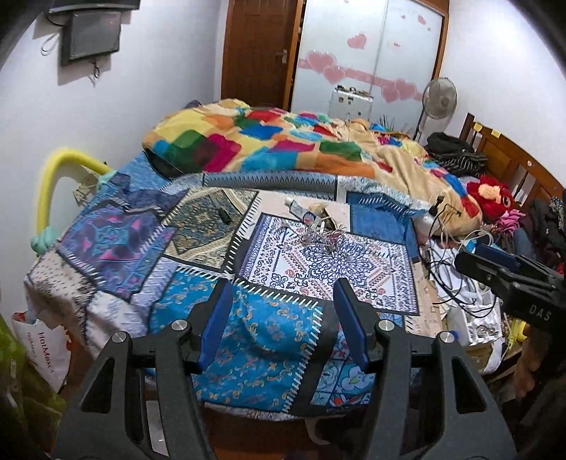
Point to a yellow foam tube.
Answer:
[50,177]

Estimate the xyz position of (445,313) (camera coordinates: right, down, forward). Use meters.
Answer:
(0.401, 0.213, 0.396)

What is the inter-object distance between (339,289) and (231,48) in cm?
302.5

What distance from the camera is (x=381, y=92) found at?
68.21 inches

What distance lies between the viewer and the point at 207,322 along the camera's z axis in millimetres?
80

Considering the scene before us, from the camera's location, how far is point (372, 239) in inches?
17.06

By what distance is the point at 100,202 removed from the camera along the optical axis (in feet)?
1.345

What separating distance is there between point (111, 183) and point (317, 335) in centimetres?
66.5

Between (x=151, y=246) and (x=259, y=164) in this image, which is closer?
(x=151, y=246)

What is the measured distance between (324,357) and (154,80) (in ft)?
6.327

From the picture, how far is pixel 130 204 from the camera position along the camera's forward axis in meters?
0.430

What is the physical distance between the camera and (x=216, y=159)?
0.663 m

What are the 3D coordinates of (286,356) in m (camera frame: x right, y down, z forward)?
(0.004, 0.188, 0.279)

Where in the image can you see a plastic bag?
[46, 347]

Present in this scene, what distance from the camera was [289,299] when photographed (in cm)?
31.9

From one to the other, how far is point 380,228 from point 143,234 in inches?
19.91

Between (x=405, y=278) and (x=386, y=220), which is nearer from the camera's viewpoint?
(x=405, y=278)

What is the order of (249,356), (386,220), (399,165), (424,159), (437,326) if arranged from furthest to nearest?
(424,159)
(399,165)
(386,220)
(437,326)
(249,356)

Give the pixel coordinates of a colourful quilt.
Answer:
(283,145)

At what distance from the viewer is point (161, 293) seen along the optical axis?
29.2cm
